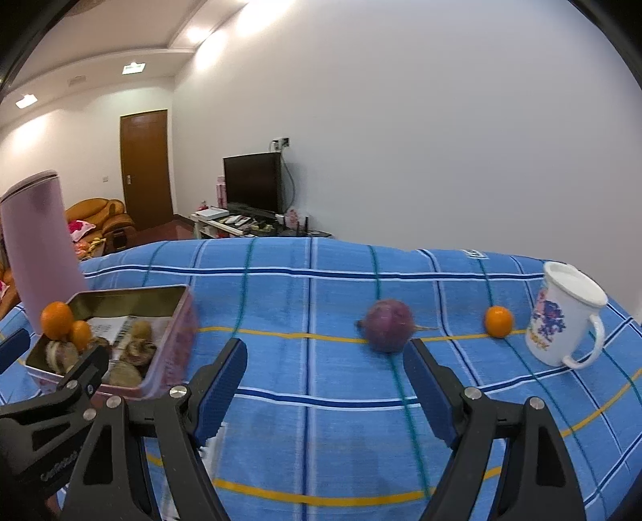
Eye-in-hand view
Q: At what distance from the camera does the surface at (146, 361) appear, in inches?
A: roughly 6.8in
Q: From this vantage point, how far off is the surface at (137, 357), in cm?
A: roughly 16.9cm
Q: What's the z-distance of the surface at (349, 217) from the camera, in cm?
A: roughly 147.9cm
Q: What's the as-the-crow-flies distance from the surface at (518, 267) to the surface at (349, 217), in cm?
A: roughly 125.0cm
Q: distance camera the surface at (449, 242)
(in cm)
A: roughly 112.2cm
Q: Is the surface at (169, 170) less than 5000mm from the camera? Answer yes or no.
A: yes
